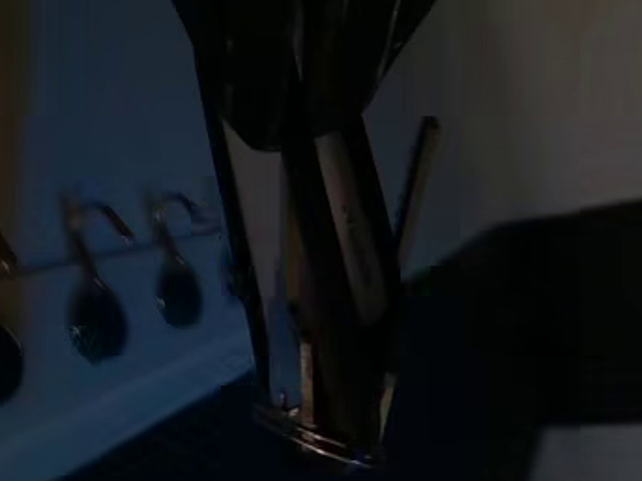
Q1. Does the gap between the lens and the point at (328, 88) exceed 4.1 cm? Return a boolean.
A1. True

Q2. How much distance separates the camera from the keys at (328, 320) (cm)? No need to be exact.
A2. 11 cm.

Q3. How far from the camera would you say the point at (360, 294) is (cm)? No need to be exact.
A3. 11 cm.

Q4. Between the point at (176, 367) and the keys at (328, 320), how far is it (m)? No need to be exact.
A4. 0.18 m.

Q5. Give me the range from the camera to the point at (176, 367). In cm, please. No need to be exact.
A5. 28 cm.

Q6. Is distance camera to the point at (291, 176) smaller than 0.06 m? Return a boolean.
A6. False

